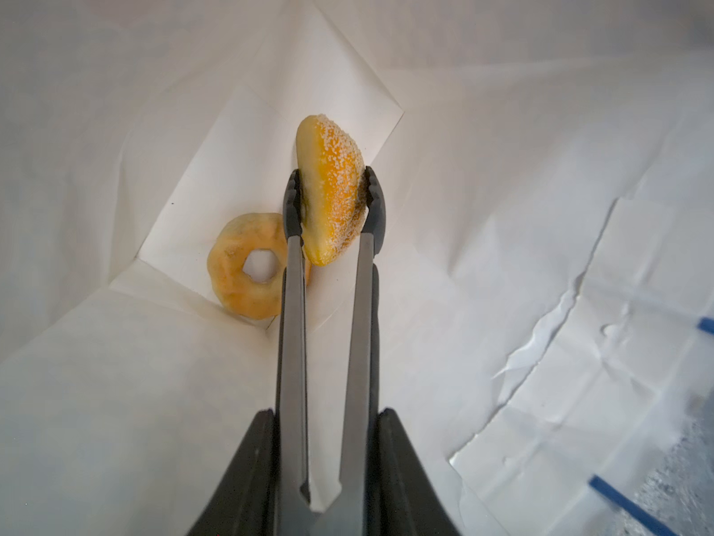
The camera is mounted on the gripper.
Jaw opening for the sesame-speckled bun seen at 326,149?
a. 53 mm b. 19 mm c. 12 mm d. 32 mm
d
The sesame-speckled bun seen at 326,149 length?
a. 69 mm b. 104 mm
a
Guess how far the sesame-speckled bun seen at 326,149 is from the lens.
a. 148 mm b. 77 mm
a
